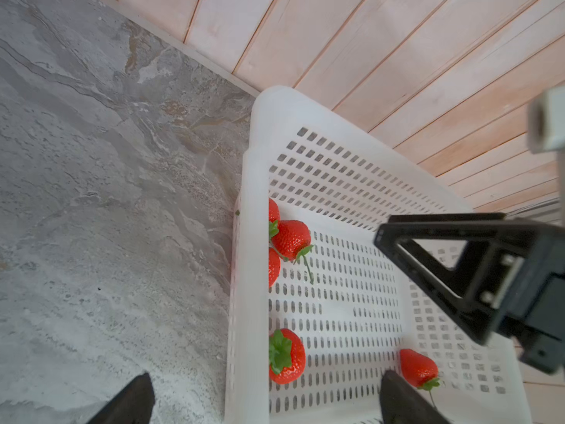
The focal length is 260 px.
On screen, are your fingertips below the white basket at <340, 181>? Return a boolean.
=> true
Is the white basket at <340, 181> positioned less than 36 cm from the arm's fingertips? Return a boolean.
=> true
